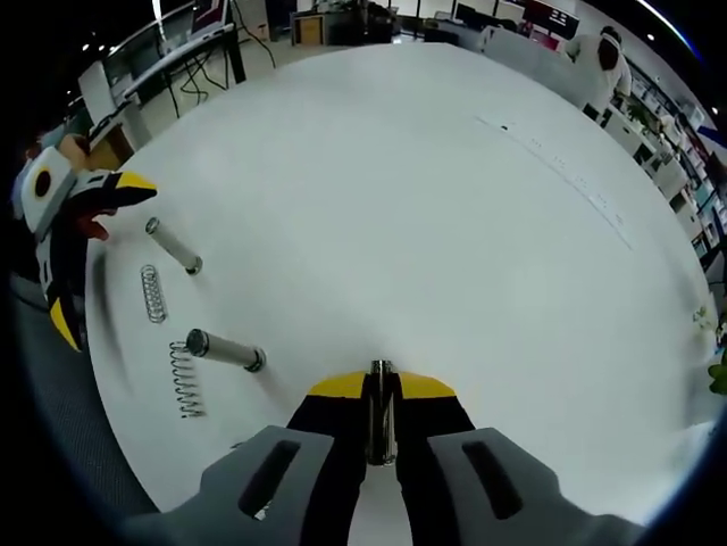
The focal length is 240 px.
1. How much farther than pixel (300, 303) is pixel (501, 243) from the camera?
approx. 2.4cm
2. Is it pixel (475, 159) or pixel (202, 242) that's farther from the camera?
pixel (475, 159)
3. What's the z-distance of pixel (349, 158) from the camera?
approx. 21.2cm
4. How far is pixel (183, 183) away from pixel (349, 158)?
approx. 20.1cm
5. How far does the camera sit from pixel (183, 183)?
approx. 20.6cm
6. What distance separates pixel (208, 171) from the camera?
approx. 21.2cm
